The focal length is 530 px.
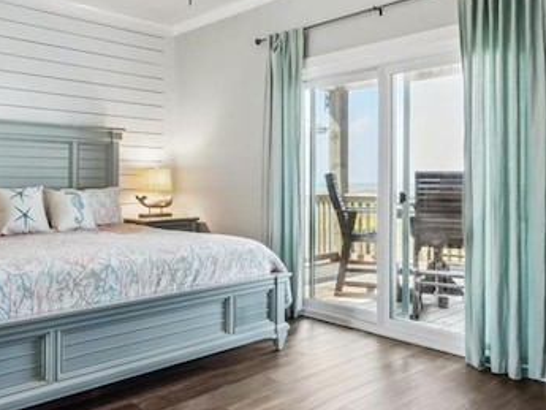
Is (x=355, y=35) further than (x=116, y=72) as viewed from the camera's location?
No

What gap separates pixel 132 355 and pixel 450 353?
205 centimetres

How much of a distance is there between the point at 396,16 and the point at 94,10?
2.83m

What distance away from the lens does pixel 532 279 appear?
125 inches

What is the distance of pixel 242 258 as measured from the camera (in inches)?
135

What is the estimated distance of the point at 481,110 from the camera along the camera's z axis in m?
3.31

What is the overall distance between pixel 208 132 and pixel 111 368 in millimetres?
2962

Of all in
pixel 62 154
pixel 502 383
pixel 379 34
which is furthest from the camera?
pixel 62 154

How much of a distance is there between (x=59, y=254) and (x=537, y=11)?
2932 millimetres

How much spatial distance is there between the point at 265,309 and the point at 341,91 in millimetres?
1835

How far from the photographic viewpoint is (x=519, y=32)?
10.4ft

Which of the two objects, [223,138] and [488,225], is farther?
[223,138]

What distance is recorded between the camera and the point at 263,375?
3.16 metres

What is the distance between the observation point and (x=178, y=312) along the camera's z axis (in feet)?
10.0

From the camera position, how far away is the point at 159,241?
3261mm

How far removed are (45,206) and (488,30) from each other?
3292 millimetres

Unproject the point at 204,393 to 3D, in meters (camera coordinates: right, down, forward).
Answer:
(-0.37, 1.00, 2.88)

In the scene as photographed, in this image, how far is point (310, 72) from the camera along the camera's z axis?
4.35m

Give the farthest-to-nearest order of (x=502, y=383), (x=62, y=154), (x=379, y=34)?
(x=62, y=154) → (x=379, y=34) → (x=502, y=383)

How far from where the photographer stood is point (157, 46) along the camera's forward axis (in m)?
5.43

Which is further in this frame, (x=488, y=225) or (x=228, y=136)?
(x=228, y=136)

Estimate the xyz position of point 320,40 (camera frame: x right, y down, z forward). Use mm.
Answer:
(375, -1333, 4268)

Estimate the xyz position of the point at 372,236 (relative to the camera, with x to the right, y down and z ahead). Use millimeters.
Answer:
(734, 228, 4144)
